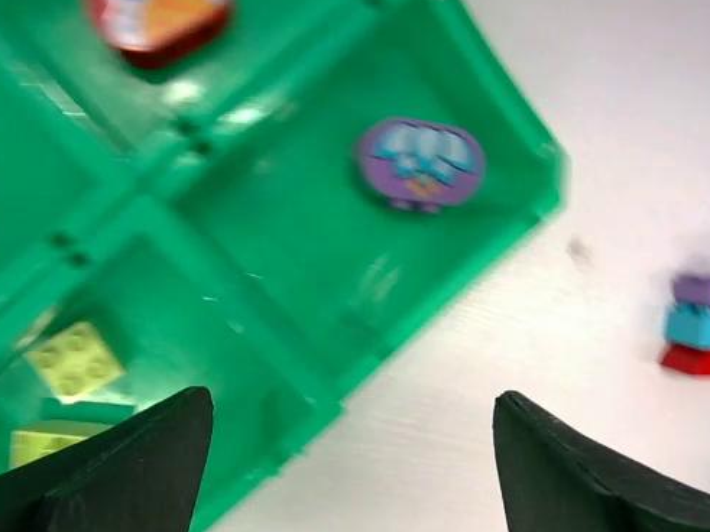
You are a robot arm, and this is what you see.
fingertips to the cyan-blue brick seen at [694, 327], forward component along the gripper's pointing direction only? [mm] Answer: 141
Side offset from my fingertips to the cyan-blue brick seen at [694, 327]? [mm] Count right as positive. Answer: 203
